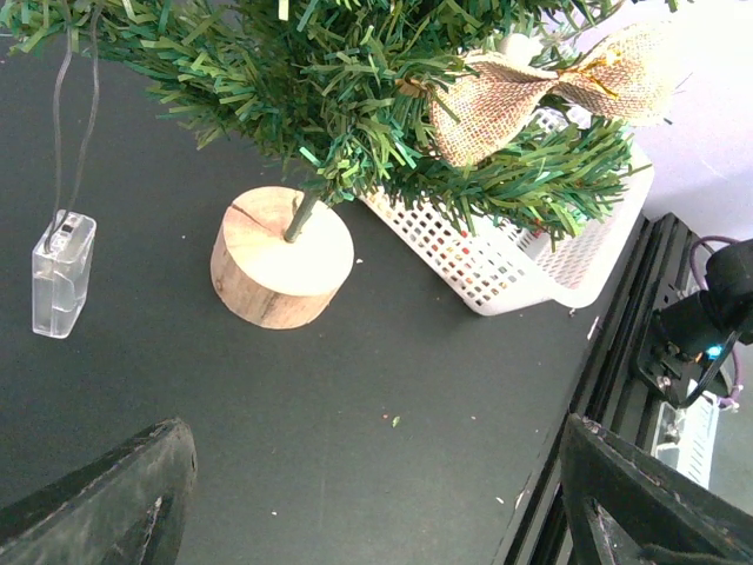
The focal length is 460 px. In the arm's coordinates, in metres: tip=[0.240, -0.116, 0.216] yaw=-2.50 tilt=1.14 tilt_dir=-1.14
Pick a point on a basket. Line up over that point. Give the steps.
Basket: at (502, 270)
Spot straight below the gripper: (220, 557)
Error right in the picture: about 0.172 m
Error up in the picture: about 0.210 m
Picture right, in the arm's axes = (cos(yaw), sin(yaw)) = (cos(-2.50), sin(-2.50)) = (-0.801, -0.598)
Picture up, in the arm's axes = (-sin(yaw), cos(yaw)) = (0.598, -0.801)
Move = error right * picture right + error up * picture up = 0.172 * (-0.801, -0.598) + 0.210 * (0.598, -0.801) = (-0.012, -0.271) m
Goal = tip + move = (0.240, -0.116) + (-0.012, -0.271) = (0.228, -0.387) m
Distance to move = sqrt((-0.012)^2 + (-0.271)^2) = 0.271 m
Lined up before moving (within 0.02 m)? 0.271 >= 0.02, so no
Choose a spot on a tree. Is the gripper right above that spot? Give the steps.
Tree: at (331, 87)
Spot straight below the gripper: (220, 557)
Error right in the picture: about -0.023 m (as if seen from straight overhead; perspective puts the point's pixel right of the landing spot)
Error up in the picture: about 0.106 m
Picture right, in the arm's axes = (cos(yaw), sin(yaw)) = (cos(-2.50), sin(-2.50)) = (-0.801, -0.598)
Picture up, in the arm's axes = (-sin(yaw), cos(yaw)) = (0.598, -0.801)
Move = error right * picture right + error up * picture up = -0.023 * (-0.801, -0.598) + 0.106 * (0.598, -0.801) = (0.082, -0.071) m
Goal = tip + move = (0.240, -0.116) + (0.082, -0.071) = (0.322, -0.187) m
Distance to move = sqrt(0.082^2 + (-0.071)^2) = 0.108 m
Lined up (within 0.02 m)? 0.108 >= 0.02, so no
